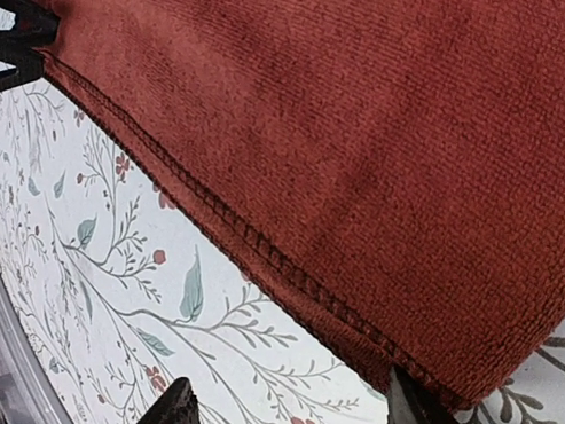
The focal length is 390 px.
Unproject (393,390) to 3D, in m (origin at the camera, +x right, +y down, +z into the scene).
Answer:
(0.028, 0.045, 0.088)

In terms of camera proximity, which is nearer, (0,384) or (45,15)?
(45,15)

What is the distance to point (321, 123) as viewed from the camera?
0.305 feet

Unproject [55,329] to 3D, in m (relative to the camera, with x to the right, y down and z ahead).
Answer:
(-0.178, 0.094, 0.263)

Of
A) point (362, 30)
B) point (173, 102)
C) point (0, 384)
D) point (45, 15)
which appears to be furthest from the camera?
point (0, 384)

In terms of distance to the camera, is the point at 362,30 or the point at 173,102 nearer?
the point at 362,30

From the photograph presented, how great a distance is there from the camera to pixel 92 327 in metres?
0.21

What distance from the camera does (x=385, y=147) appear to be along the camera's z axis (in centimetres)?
8.4

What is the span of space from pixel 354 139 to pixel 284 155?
0.068ft

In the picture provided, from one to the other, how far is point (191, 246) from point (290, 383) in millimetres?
61

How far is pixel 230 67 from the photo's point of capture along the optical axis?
4.23 inches

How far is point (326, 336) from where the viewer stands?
0.336ft

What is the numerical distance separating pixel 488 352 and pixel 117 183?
0.16 m

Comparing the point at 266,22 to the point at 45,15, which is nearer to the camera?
the point at 266,22

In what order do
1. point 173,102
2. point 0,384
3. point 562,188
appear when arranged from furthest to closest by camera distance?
point 0,384
point 173,102
point 562,188

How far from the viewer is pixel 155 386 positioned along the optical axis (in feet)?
0.58

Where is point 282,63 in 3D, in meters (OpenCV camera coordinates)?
(0.000, -0.039, 0.097)

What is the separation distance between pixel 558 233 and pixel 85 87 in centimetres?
19.3

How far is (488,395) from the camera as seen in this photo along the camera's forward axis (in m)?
0.08

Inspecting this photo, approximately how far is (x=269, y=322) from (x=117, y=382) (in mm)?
139

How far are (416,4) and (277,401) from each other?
12.8cm

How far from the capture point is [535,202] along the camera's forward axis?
6.5 cm

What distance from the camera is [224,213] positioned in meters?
0.12
